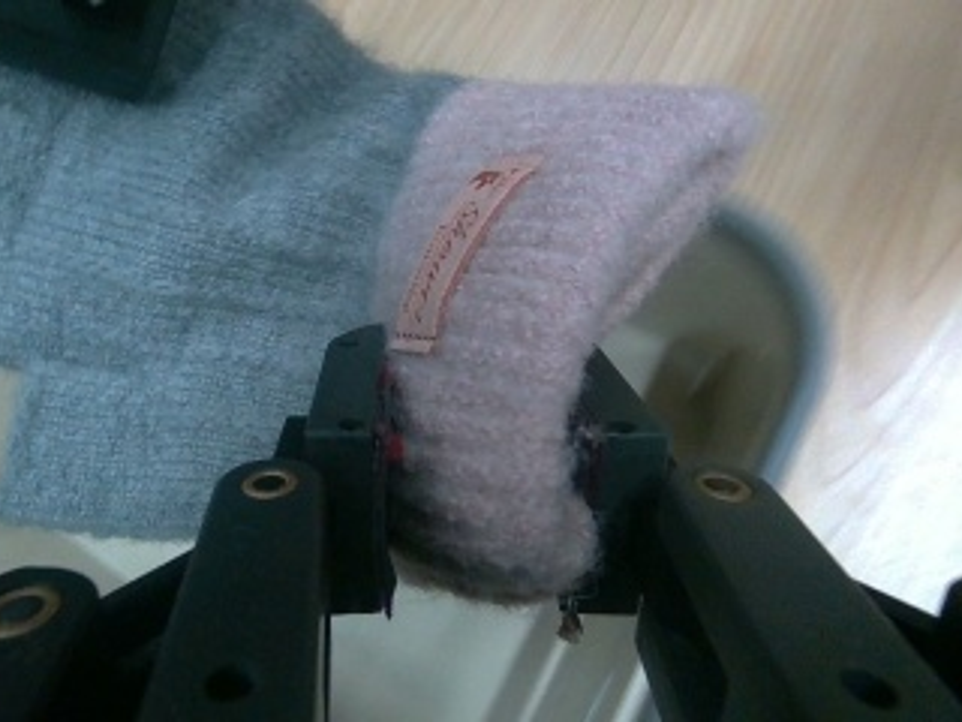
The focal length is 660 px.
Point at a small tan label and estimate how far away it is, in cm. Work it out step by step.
Pixel: (473, 209)
Edge pixels: (397, 351), (510, 156)
Size in the image = √((510 − 397)² + (351 − 156)²) = 225 px
Actual size ≈ 3.3 cm
Distance = focal length × actual size ÷ size in the image = 660 × 3.3 ÷ 225 = 9.7 cm
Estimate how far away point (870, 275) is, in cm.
21.8
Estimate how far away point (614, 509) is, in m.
0.079
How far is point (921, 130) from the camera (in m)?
0.225
